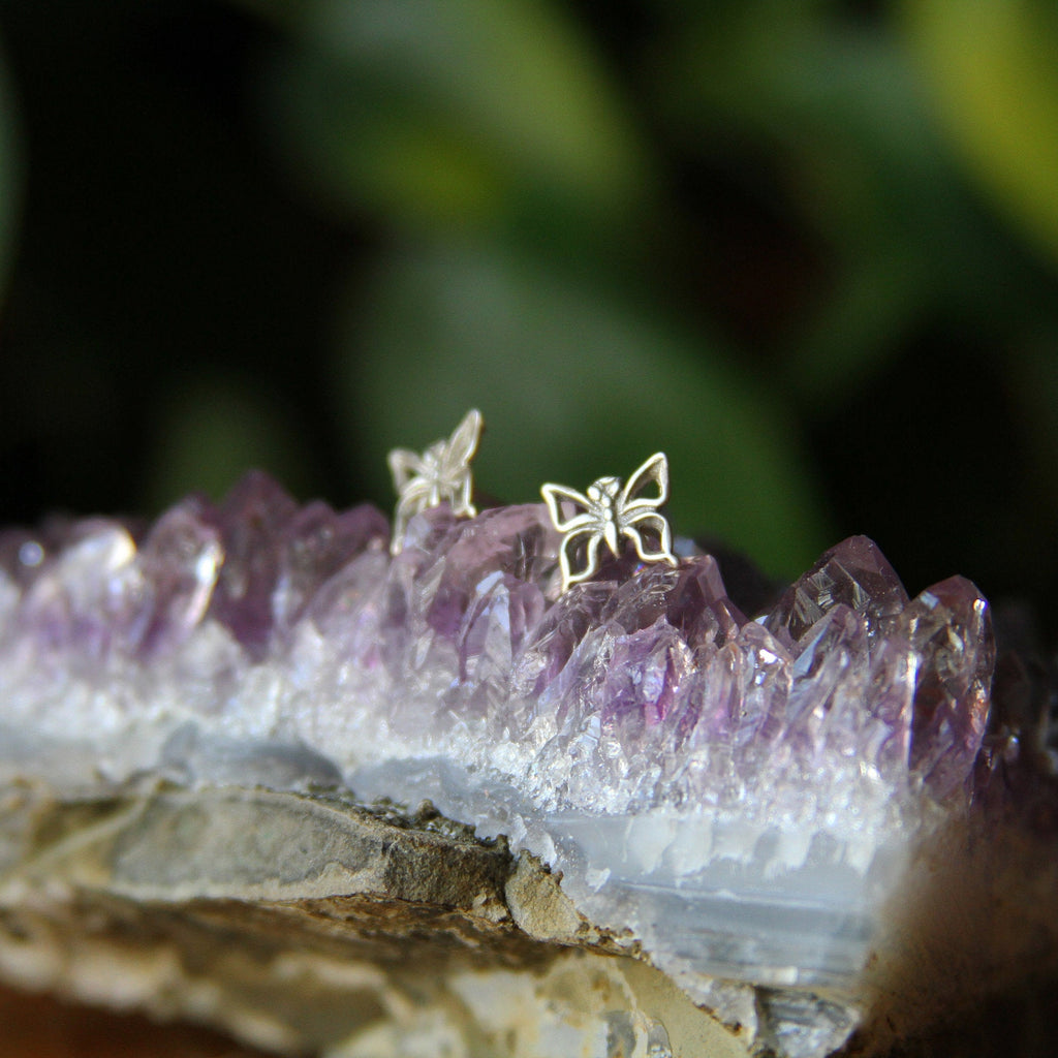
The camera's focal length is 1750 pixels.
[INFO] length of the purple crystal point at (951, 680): 1.2 cm
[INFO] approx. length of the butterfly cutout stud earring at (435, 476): 1.0 cm
